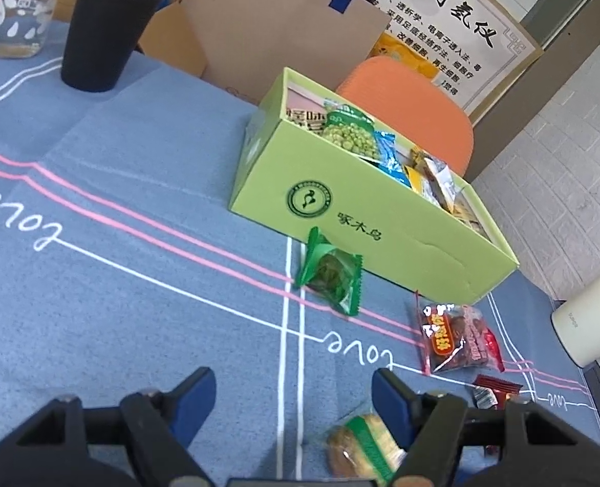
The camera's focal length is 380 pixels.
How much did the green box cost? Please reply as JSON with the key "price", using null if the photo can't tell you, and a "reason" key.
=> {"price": null, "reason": "The photo doesn't show what the box cost."}
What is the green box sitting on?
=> A blue tablecloth
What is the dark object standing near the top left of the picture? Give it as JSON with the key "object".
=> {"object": "black cup"}
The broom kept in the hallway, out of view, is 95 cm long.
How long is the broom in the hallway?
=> The broom in the hallway is 95 cm long.
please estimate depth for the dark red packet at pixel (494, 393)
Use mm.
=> 289
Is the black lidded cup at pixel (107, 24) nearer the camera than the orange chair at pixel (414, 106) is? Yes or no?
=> Yes.
